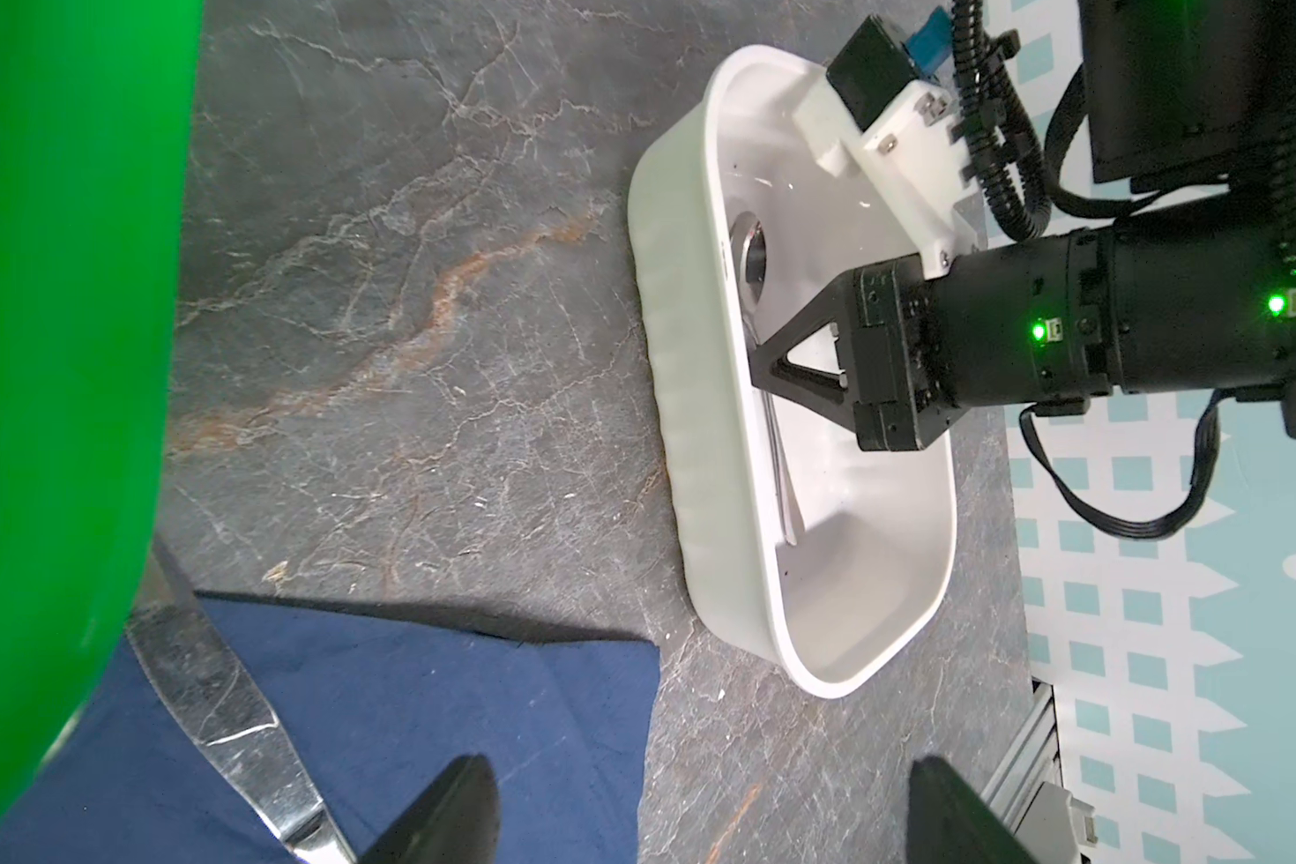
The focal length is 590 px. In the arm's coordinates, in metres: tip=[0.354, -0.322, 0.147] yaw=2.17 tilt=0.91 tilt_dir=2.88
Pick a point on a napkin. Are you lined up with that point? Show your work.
Napkin: at (436, 675)
Spot straight below the gripper: (408, 653)
Error right in the image ≈ 0.009 m
Error up in the image ≈ -0.007 m
Image right, in the arm's axes = (cos(yaw), sin(yaw)) = (cos(2.17), sin(2.17)) = (-0.564, 0.826)
Image up, in the arm's axes = (-sin(yaw), cos(yaw)) = (-0.826, -0.564)
Move = error right · image right + error up · image up = 0.009 · (-0.564, 0.826) + (-0.007) · (-0.826, -0.564) = (0.001, 0.011) m
New position = tip + move = (0.354, -0.322) + (0.001, 0.011) = (0.355, -0.311) m
Length of the move = √(0.001² + 0.011²) = 0.011 m
Lined up (within 0.02 m)? 0.011 < 0.02, so yes
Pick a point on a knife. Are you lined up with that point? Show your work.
Knife: at (225, 703)
Spot straight below the gripper: (408, 653)
Error right in the image ≈ -0.044 m
Error up in the image ≈ -0.006 m
Image right, in the arm's axes = (cos(yaw), sin(yaw)) = (cos(2.17), sin(2.17)) = (-0.564, 0.826)
Image up, in the arm's axes = (-sin(yaw), cos(yaw)) = (-0.826, -0.564)
Move = error right · image right + error up · image up = -0.044 · (-0.564, 0.826) + (-0.006) · (-0.826, -0.564) = (0.030, -0.033) m
New position = tip + move = (0.354, -0.322) + (0.030, -0.033) = (0.384, -0.355) m
Length of the move = √(0.030² + (-0.033)²) = 0.045 m
Lined up (within 0.02 m)? 0.045 ≥ 0.02, so no
